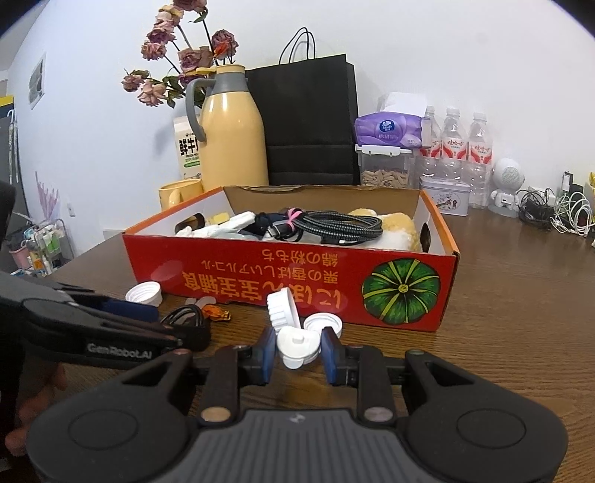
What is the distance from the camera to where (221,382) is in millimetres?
70

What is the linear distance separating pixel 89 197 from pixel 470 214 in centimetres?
157.6

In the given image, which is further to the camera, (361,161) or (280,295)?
(361,161)

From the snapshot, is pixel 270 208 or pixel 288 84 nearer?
pixel 270 208

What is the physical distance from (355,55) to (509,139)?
41.9 centimetres

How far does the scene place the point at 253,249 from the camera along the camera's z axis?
0.703ft

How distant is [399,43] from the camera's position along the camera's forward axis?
0.453 m

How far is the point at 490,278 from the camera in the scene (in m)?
0.269

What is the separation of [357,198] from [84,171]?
138.8 centimetres

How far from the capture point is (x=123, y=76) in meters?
0.725

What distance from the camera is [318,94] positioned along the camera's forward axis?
1.618 ft

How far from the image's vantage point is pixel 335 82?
0.464 metres

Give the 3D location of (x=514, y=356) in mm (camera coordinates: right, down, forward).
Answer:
(174, 71, 164)

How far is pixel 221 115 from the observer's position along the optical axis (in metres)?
0.445

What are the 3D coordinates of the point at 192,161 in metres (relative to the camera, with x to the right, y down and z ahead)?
(-0.257, -0.258, 0.600)

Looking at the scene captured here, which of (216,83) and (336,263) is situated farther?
(216,83)

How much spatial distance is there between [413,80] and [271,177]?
41.6cm
